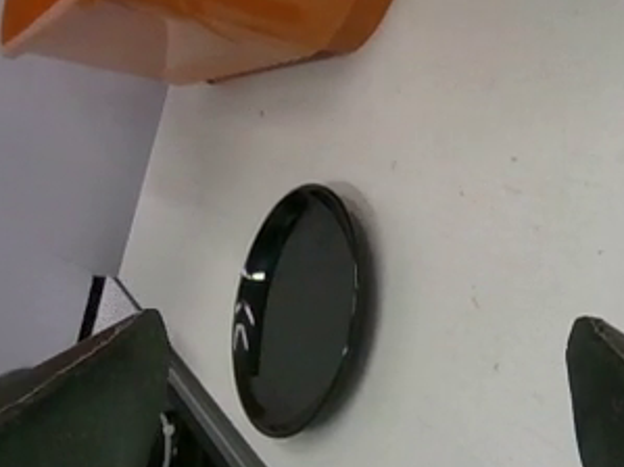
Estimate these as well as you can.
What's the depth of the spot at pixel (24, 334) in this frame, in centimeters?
89.7 cm
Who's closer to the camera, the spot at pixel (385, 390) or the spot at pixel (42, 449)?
the spot at pixel (42, 449)
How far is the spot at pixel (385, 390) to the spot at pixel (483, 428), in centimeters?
7.9 cm
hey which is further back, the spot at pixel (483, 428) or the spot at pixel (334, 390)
the spot at pixel (334, 390)
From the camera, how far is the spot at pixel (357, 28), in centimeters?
48.3 cm
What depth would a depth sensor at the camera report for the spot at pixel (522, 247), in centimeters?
34.8 cm
